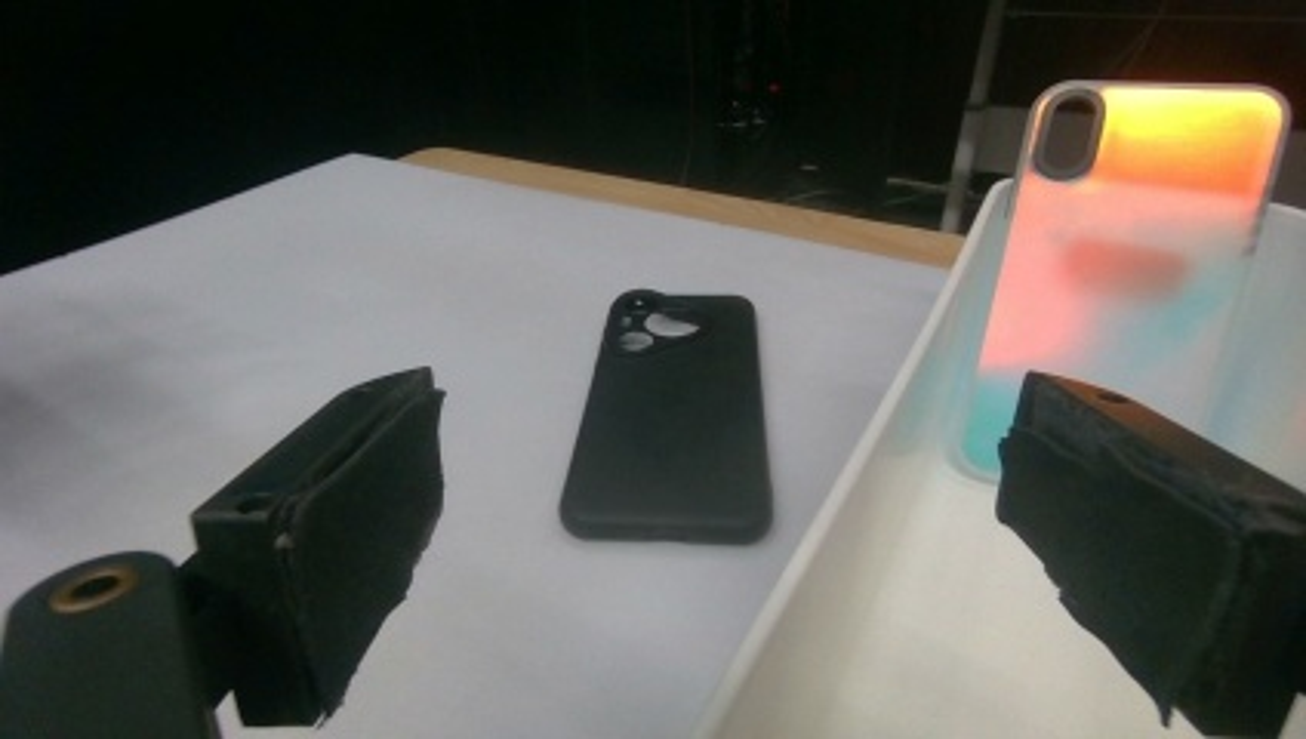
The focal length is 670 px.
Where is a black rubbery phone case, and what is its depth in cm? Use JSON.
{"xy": [669, 475], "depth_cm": 25.3}
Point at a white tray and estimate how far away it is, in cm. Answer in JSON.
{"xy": [919, 638], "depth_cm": 20.1}
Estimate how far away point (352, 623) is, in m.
0.072
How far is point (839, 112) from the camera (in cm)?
181.0
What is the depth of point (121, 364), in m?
0.357
